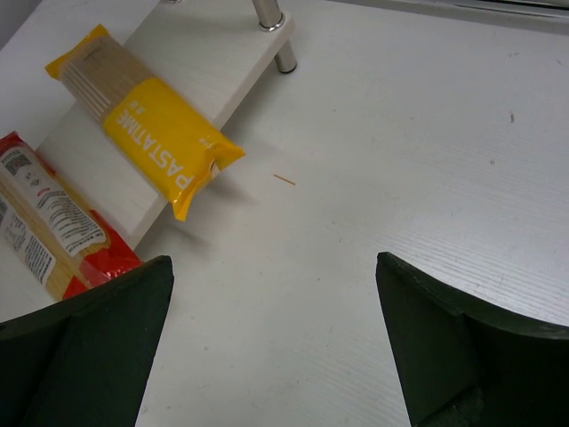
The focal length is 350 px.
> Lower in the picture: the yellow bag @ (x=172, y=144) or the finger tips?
the finger tips
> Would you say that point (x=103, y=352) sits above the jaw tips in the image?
no
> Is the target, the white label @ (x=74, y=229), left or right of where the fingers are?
left
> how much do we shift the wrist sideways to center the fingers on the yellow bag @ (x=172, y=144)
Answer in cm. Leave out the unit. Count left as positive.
+9.6
